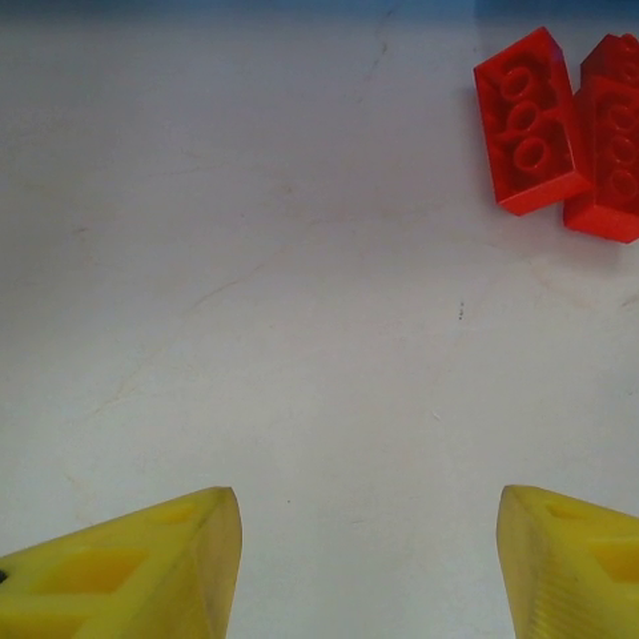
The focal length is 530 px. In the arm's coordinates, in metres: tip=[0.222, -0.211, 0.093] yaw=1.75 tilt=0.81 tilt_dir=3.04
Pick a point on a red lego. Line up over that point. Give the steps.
Red lego: at (535, 143)
Where the gripper would land: (300, 504)
Offset right in the picture ≈ 0.081 m
Offset up in the picture ≈ 0.128 m
Picture right, in the arm's axes = (cos(yaw), sin(yaw)) = (cos(1.75), sin(1.75)) = (-0.178, 0.984)
Picture up, in the arm's axes = (-sin(yaw), cos(yaw)) = (-0.984, -0.178)
Move = offset right · picture right + offset up · picture up = 0.081 · (-0.178, 0.984) + 0.128 · (-0.984, -0.178) = (-0.140, 0.057) m
Target = tip + move = (0.222, -0.211) + (-0.140, 0.057) = (0.082, -0.154) m
Length of the move = √((-0.140)² + 0.057²) = 0.151 m
Lined up before moving (within 0.02 m)? 0.151 ≥ 0.02, so no
